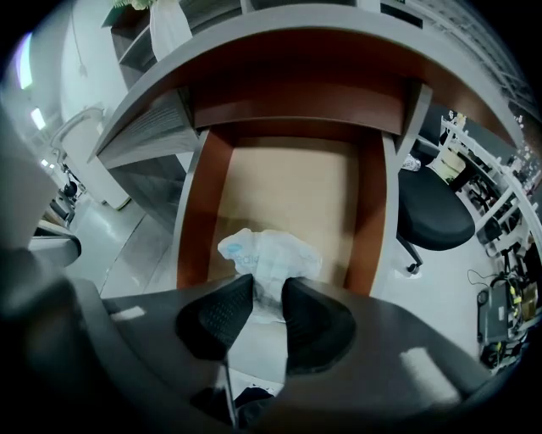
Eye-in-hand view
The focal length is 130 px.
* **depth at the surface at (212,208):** 15cm
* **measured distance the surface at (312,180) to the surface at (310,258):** 9cm
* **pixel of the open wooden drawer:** (293,181)
